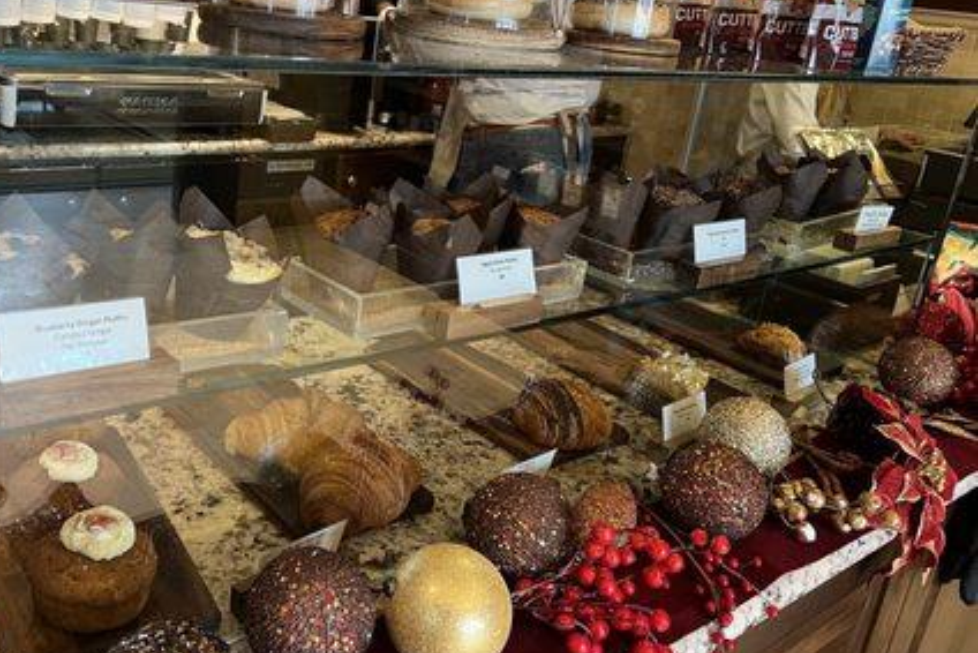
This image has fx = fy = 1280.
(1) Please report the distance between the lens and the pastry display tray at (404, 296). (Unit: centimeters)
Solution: 112.3
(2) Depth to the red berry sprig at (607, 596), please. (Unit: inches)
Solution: 39.6
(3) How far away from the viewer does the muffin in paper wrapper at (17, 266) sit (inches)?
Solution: 39.1
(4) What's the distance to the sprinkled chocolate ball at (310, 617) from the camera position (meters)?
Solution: 0.875
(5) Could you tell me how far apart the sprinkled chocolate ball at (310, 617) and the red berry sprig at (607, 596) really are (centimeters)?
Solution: 26.3
